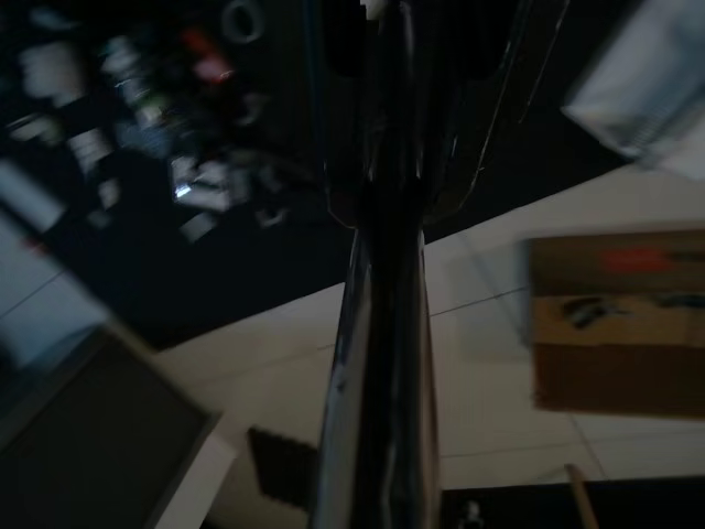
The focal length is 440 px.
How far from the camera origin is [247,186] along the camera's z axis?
804 mm

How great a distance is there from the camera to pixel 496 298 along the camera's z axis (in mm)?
838

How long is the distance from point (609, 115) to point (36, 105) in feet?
3.184

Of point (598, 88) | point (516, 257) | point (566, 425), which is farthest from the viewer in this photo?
point (566, 425)

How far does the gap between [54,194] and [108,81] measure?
13.32 inches

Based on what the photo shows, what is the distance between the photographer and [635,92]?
1.888 feet

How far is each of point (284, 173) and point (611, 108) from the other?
1.669ft

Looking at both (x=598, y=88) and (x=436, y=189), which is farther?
(x=598, y=88)

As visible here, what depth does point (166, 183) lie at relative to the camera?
0.848 metres

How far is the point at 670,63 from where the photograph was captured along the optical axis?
55.0 cm

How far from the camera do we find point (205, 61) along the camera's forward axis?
0.674m

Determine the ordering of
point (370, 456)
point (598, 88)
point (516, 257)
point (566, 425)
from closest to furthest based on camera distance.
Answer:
point (370, 456) < point (598, 88) < point (516, 257) < point (566, 425)

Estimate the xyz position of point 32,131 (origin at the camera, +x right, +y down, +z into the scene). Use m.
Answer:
(-0.619, -0.266, 0.838)

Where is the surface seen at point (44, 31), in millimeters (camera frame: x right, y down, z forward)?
(-511, -394, 720)

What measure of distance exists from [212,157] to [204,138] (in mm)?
38

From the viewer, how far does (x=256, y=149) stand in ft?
2.455

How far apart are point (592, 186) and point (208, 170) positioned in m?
0.643

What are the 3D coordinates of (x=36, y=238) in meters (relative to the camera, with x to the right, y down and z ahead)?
(-0.763, -0.075, 1.045)

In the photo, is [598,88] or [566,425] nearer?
[598,88]

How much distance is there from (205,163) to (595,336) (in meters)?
0.791

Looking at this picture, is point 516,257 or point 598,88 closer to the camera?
point 598,88

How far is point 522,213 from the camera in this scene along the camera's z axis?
0.723 metres

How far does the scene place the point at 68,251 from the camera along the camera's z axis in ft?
3.426
